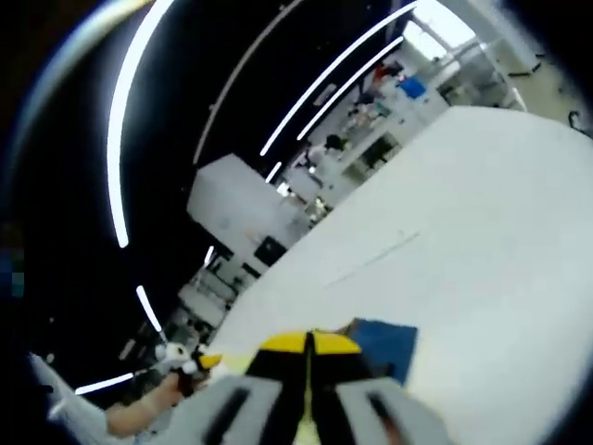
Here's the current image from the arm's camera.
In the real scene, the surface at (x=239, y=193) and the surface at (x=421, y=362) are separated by 3.18 m, point to point.
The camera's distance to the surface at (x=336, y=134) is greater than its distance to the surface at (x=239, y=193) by 2.86 m.
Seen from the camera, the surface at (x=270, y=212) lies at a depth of 3.14 m.
